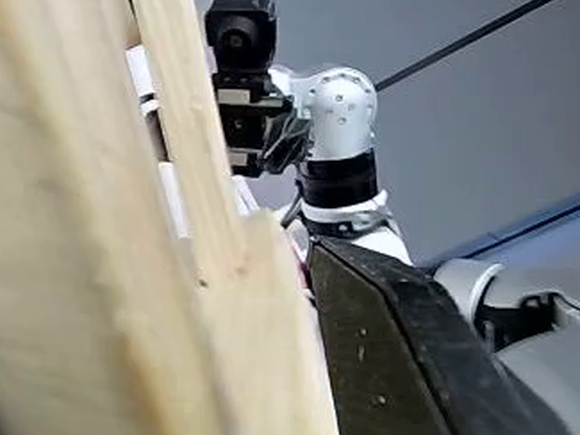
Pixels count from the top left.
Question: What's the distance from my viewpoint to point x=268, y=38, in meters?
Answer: 0.332

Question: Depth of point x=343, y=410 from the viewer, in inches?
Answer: 3.2

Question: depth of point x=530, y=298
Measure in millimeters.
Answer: 349

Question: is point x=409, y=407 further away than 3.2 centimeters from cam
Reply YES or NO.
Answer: YES

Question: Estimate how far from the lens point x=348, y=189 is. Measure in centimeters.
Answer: 46.3

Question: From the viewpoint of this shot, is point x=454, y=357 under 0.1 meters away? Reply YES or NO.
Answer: YES

